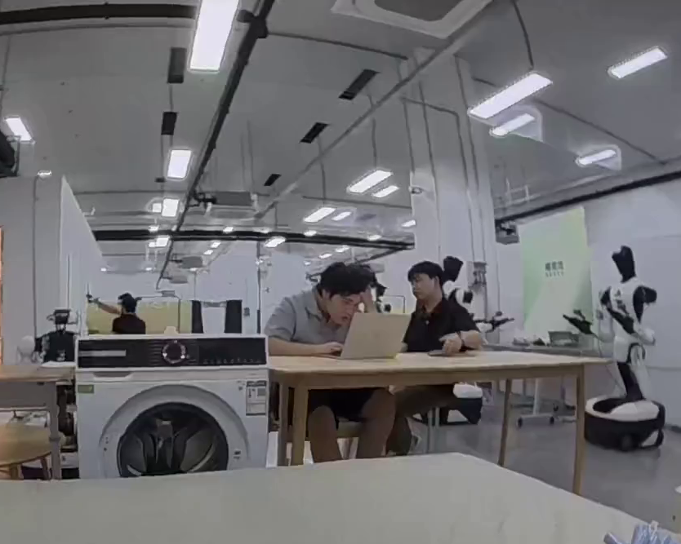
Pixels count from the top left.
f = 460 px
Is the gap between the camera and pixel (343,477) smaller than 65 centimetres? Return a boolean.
False

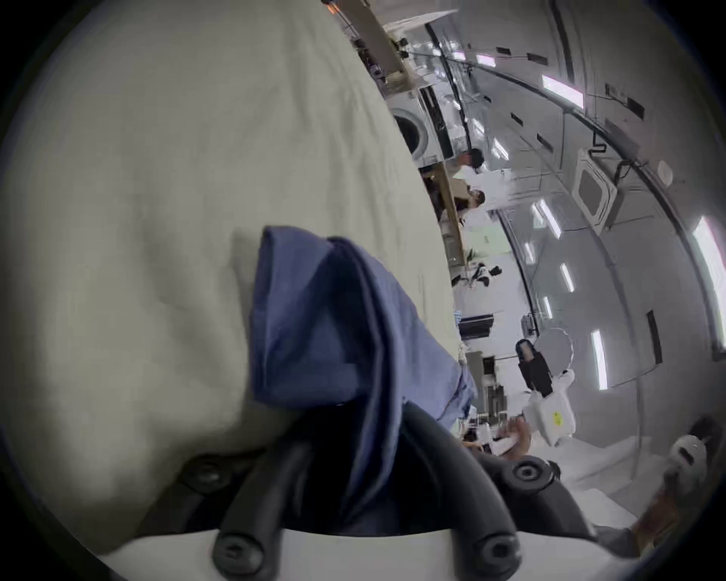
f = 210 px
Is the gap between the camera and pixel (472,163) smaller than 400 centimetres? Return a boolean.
True

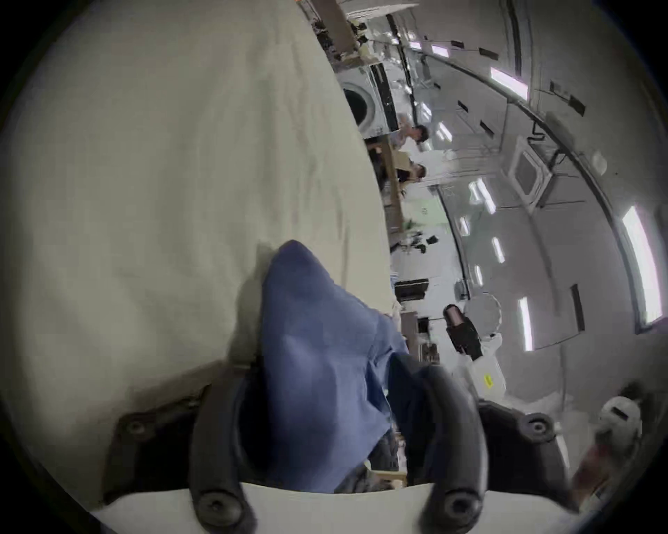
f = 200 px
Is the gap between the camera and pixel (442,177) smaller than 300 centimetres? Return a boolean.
False

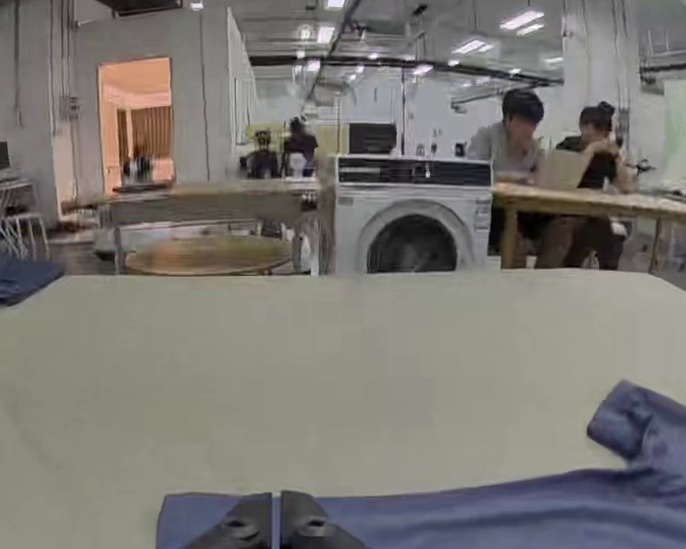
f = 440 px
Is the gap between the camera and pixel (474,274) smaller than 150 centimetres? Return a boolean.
True

